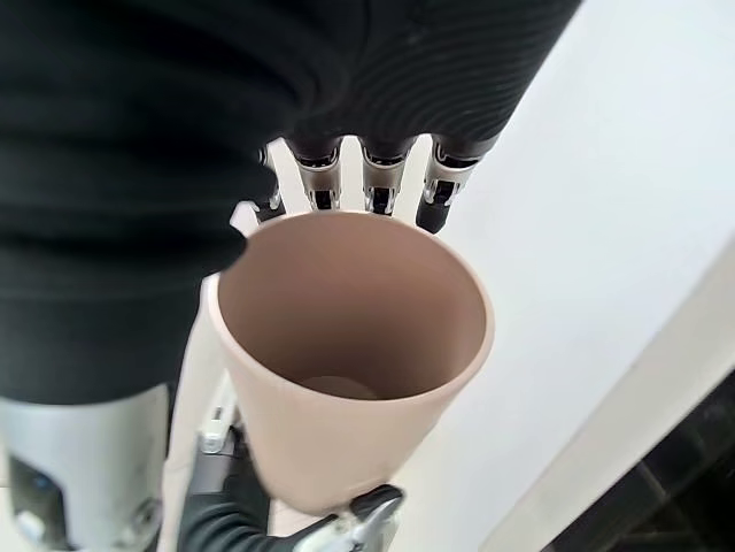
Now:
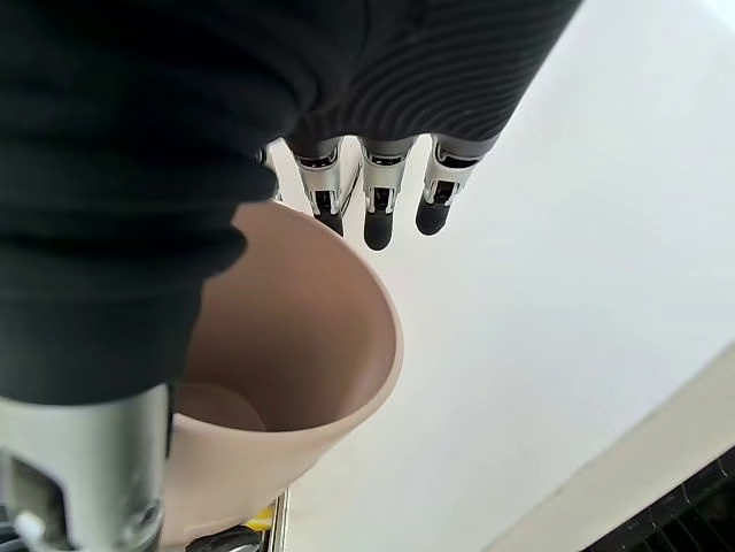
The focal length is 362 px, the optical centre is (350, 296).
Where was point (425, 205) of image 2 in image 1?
on the gripper
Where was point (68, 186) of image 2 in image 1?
on the gripper
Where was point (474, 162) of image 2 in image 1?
on the gripper
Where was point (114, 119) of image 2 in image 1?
on the gripper
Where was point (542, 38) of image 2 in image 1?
on the gripper
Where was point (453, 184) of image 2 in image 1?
on the gripper
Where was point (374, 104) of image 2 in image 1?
on the gripper
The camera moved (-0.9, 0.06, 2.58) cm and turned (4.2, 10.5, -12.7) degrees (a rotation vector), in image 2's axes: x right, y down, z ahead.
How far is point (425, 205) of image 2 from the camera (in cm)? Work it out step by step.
Match in image 1: it moves with the camera, so can't triangulate
Depth ~ 16.0 cm
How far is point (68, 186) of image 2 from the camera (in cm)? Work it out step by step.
Match in image 1: it moves with the camera, so can't triangulate
Depth ~ 4.2 cm
